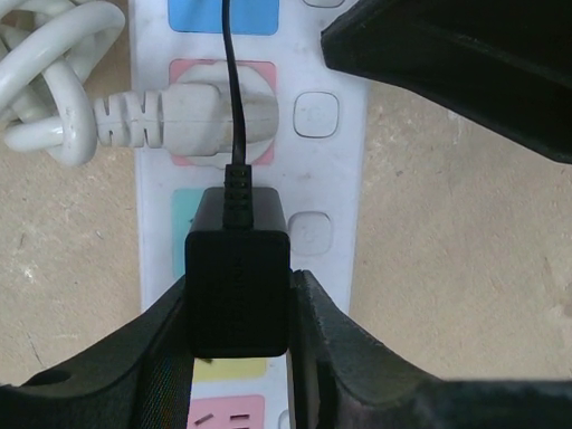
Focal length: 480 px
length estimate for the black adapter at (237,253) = 5 cm
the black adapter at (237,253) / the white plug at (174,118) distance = 4 cm
